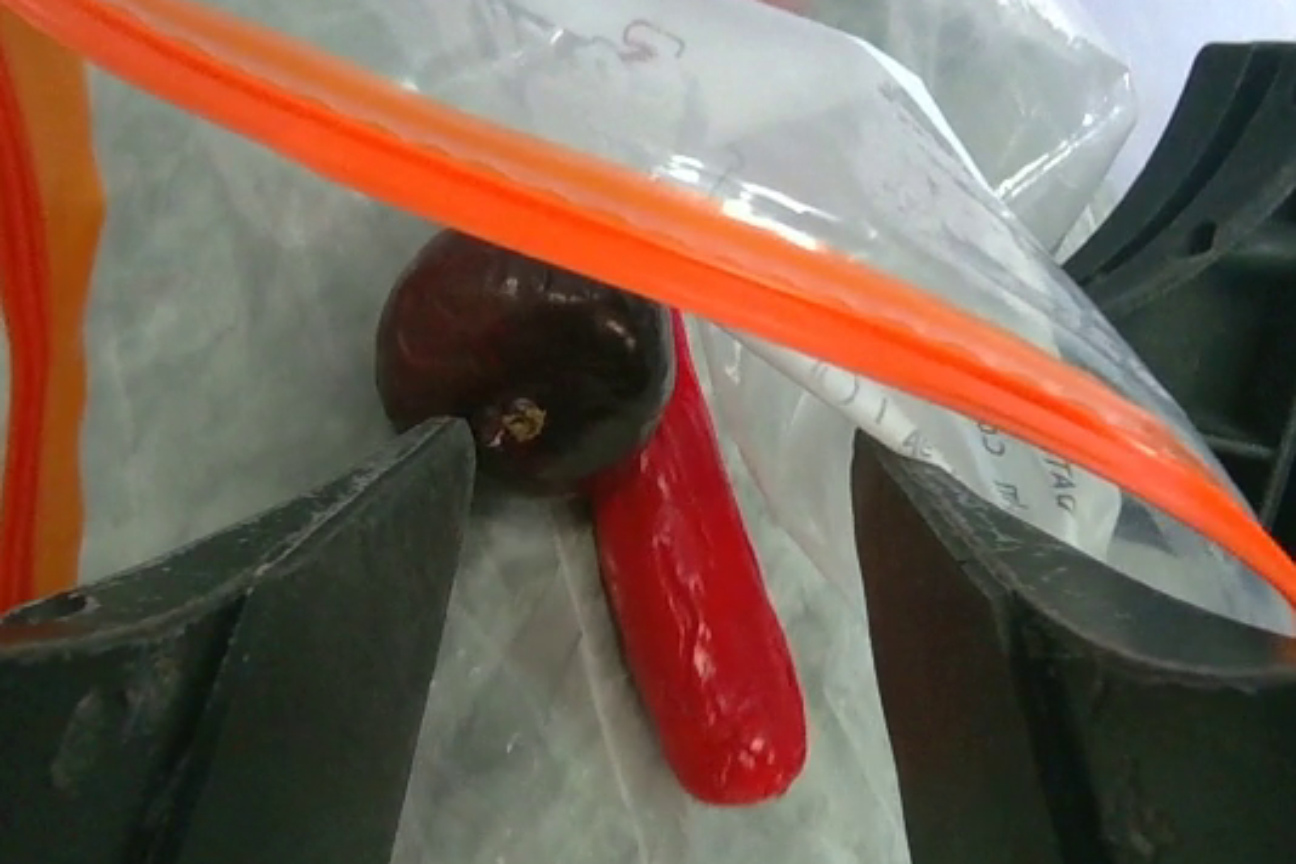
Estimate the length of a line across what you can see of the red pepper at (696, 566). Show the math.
Physical size ≈ 3.1 cm
Edge pixels: (607, 595), (753, 548)
Apparent size = sqrt((753 - 607)^2 + (595 - 548)^2) = 153 px
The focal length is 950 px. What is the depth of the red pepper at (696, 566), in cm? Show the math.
Depth = focal length * physical size / apparent size = 950 * 3.1 / 153 = 19.2 cm
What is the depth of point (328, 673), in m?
0.10
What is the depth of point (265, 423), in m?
0.16
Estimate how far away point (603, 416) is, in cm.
16.6
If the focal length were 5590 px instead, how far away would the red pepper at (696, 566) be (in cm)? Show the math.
Depth = focal length * physical size / apparent size = 5590 * 3.1 / 153 = 113.3 cm
